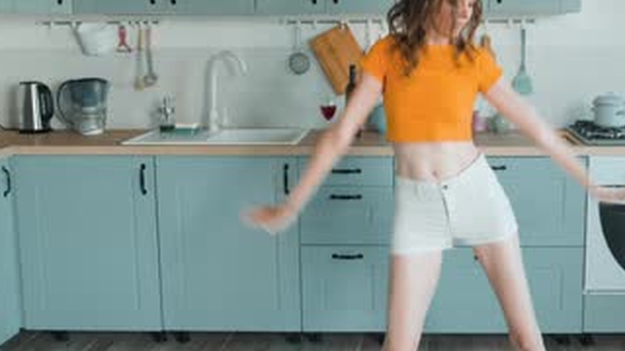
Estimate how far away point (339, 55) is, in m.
3.842
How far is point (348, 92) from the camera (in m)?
3.750
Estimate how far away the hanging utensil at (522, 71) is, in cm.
385.0
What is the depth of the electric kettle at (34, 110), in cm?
372.9
